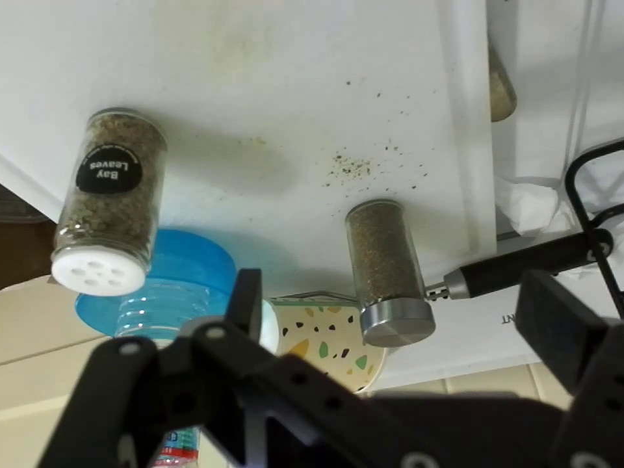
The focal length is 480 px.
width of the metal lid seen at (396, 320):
4.2 cm
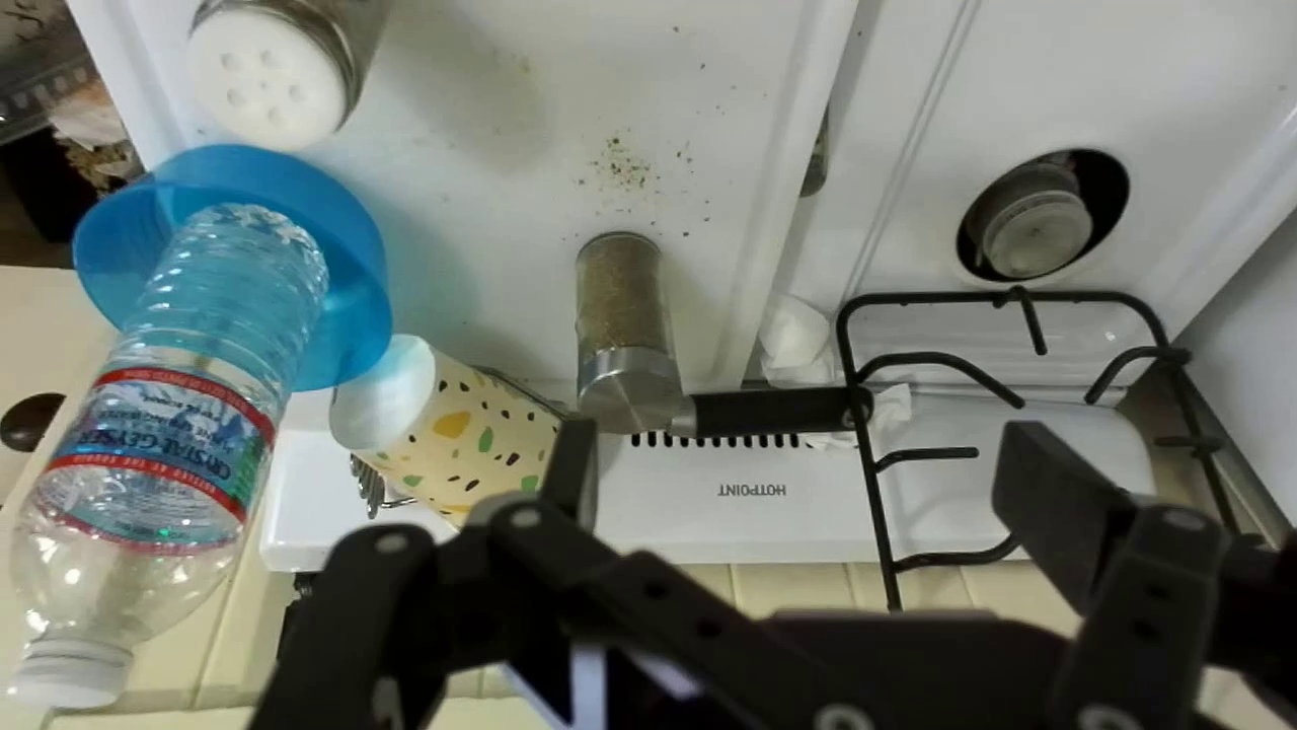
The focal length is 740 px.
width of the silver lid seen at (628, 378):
4.3 cm
